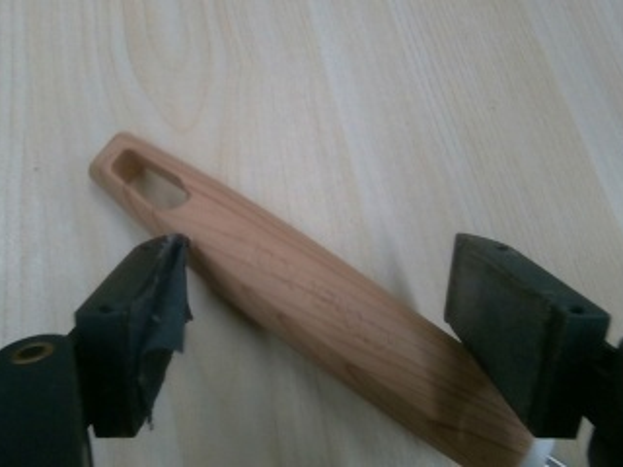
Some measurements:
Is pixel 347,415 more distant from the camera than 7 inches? No
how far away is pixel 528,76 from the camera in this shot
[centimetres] Roughly 14.9 centimetres
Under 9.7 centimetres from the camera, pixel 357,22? No
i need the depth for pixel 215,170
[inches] Roughly 4.7 inches
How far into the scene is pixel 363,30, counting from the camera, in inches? Roughly 5.6 inches
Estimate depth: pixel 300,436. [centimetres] Roughly 10.6 centimetres
